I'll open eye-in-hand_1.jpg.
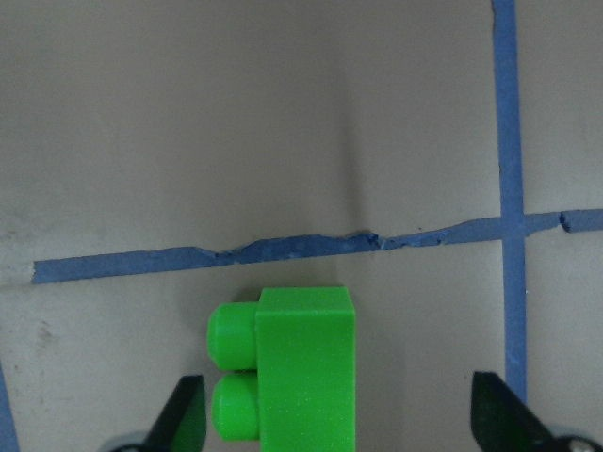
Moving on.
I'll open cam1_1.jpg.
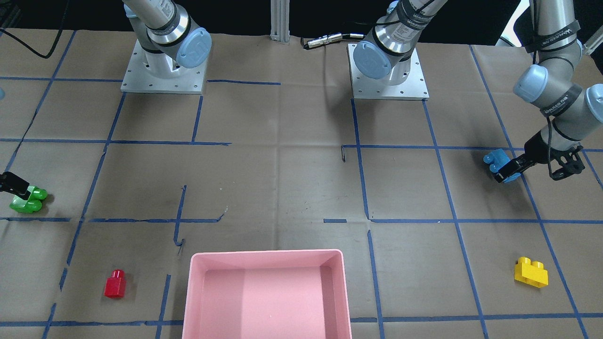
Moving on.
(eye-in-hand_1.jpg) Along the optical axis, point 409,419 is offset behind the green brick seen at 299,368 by 4.1 centimeters.
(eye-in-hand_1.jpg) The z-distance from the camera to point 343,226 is 19.3 centimeters.
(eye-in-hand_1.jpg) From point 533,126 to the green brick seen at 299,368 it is 14.2 centimeters.
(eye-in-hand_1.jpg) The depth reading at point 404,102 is 18.6 centimeters.
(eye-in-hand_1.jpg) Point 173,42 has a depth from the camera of 18.0 centimeters.
